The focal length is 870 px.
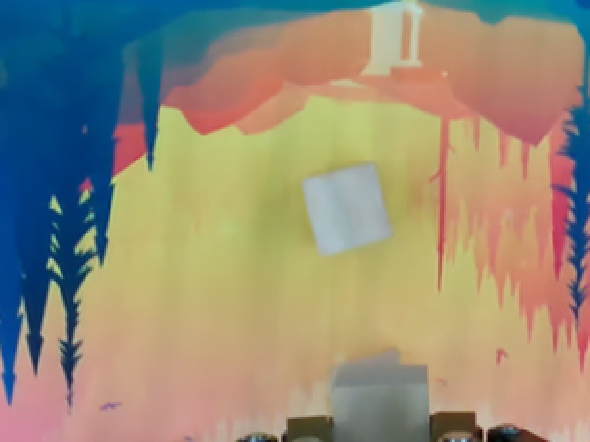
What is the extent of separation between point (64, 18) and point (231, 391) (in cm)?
16.6

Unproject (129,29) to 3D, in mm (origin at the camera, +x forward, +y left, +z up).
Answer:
(358, 66, 77)

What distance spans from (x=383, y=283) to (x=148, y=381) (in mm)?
105

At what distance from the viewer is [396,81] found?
35.3 centimetres

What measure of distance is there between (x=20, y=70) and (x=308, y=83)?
0.378 ft

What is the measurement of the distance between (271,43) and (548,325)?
164 mm

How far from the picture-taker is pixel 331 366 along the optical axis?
36.4 centimetres

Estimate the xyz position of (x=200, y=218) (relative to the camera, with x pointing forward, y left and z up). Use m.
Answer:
(0.362, 0.038, 0.001)

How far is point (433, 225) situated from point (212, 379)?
112mm

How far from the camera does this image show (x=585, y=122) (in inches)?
13.76

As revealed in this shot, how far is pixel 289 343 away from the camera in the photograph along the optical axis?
36.4 centimetres

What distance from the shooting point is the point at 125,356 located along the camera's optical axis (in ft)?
1.208

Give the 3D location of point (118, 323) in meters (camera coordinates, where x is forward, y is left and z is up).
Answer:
(0.367, 0.072, -0.042)

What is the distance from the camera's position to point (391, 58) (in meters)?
0.353

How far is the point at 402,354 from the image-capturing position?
0.362 m

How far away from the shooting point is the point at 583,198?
0.352m

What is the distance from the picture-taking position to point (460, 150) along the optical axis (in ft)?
1.161

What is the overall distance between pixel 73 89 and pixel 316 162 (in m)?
0.101
